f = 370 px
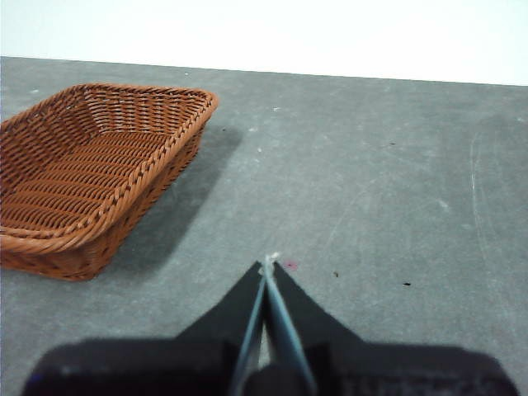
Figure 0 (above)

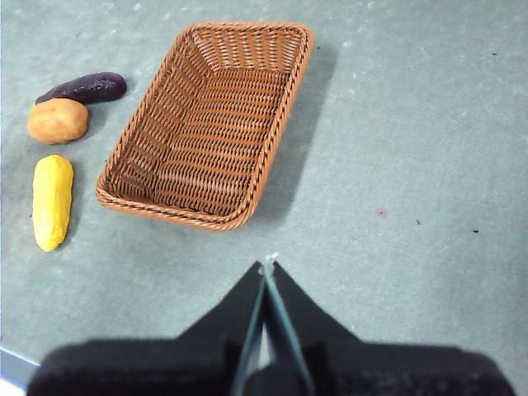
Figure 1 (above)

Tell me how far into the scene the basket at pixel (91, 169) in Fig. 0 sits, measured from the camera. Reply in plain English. The depth of the basket at pixel (91, 169) in Fig. 0 is 401 millimetres.
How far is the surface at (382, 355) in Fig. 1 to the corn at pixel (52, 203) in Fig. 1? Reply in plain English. The surface at (382, 355) in Fig. 1 and the corn at pixel (52, 203) in Fig. 1 are 490 millimetres apart.
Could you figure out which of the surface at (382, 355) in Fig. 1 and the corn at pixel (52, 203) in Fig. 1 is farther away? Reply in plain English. Of the surface at (382, 355) in Fig. 1 and the corn at pixel (52, 203) in Fig. 1, the one with the larger depth is the corn at pixel (52, 203) in Fig. 1.
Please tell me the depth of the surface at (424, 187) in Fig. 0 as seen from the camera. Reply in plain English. From where the picture was taken, the surface at (424, 187) in Fig. 0 is about 388 millimetres away.
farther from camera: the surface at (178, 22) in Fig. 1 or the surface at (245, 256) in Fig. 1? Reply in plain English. Of the surface at (178, 22) in Fig. 1 and the surface at (245, 256) in Fig. 1, the one farther from the camera is the surface at (178, 22) in Fig. 1.
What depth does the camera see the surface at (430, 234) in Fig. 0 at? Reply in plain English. Relative to the camera, the surface at (430, 234) in Fig. 0 sits at a depth of 327 millimetres.
